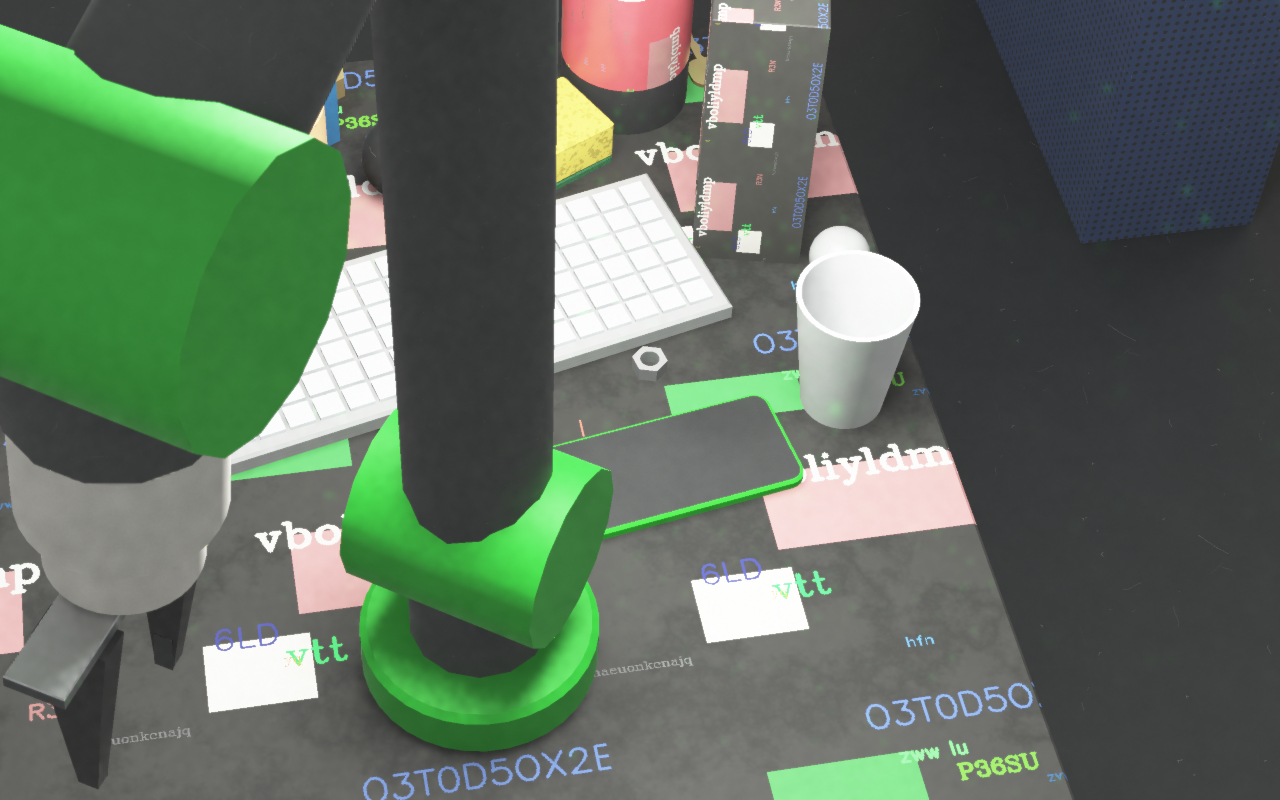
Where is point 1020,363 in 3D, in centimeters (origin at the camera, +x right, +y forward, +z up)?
(43.6, 274.8, 4.2)

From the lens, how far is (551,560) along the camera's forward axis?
47.78 inches

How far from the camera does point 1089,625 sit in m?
2.515

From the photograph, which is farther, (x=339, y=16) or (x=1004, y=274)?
(x=1004, y=274)

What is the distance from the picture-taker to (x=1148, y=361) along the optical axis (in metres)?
2.758

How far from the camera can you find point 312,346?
0.763 m

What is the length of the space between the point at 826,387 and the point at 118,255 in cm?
81.6

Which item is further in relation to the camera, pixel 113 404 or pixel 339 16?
pixel 339 16

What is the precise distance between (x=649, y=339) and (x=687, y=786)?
32.1cm

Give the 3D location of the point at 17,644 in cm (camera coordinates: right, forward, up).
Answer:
(-35.1, 135.2, -13.8)

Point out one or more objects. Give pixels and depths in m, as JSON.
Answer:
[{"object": "cup", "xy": [858, 309], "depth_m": 1.475}, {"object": "nut", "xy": [649, 357], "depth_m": 1.505}]

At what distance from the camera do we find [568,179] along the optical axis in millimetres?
1602

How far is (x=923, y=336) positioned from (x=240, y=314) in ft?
6.936

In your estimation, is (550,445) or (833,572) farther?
(833,572)

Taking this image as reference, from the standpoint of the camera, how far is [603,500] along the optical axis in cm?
127.1

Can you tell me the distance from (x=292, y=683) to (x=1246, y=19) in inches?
65.17

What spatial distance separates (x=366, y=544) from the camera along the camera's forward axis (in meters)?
1.236

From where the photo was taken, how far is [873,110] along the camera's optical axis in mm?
3011
